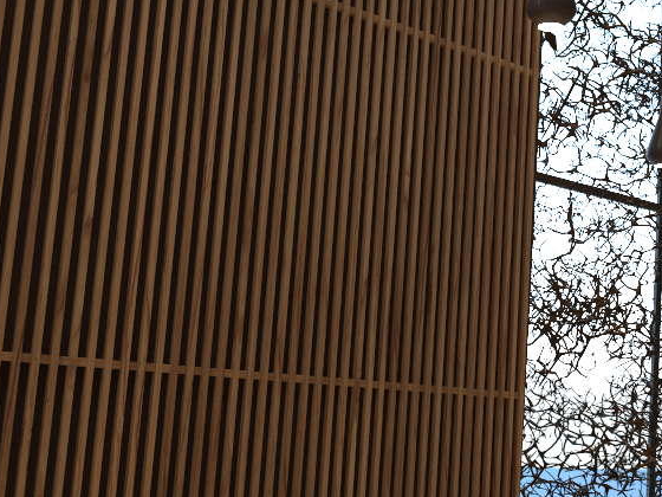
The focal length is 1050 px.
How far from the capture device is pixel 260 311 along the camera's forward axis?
5.06 m

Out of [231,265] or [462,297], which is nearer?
[231,265]

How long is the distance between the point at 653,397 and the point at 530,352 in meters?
1.23

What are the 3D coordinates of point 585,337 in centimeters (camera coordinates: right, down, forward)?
(157, 55, 638)

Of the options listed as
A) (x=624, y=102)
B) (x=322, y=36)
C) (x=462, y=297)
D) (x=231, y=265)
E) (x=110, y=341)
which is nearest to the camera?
(x=110, y=341)

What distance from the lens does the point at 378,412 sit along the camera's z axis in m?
5.37

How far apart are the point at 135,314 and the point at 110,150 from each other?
0.73 m

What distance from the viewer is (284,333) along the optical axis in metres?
5.07

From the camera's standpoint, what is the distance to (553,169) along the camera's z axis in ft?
22.8

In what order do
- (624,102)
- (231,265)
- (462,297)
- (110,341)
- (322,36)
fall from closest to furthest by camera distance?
1. (110,341)
2. (231,265)
3. (322,36)
4. (462,297)
5. (624,102)

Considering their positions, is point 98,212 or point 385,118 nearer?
point 98,212

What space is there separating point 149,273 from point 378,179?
142 centimetres

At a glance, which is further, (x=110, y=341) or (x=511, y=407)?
(x=511, y=407)

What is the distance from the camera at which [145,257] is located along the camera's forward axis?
4733 mm

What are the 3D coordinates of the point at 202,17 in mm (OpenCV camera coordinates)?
(-606, -1096, 4986)

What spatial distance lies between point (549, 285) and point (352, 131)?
1788mm

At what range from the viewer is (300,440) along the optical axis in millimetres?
5082

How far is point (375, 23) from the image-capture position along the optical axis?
18.3 feet

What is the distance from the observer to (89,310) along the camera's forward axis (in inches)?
180

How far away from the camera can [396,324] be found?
5475mm

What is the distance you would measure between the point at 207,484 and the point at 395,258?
157 centimetres

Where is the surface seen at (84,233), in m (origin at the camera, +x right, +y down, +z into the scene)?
(-1.05, -0.06, 4.52)

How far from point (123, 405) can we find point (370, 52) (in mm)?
2233
